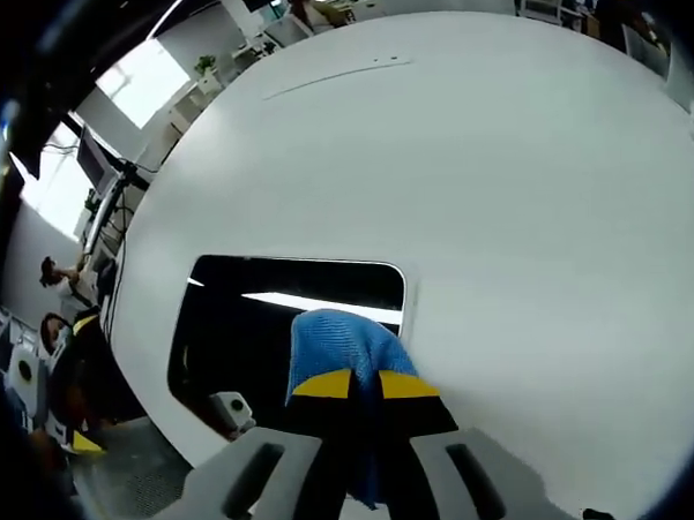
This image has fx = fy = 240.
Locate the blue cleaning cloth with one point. (342, 340)
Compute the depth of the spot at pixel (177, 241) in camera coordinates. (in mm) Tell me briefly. About 274 millimetres.
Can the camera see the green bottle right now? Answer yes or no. no
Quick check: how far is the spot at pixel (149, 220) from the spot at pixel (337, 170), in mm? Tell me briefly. About 434 millimetres, straight-line.
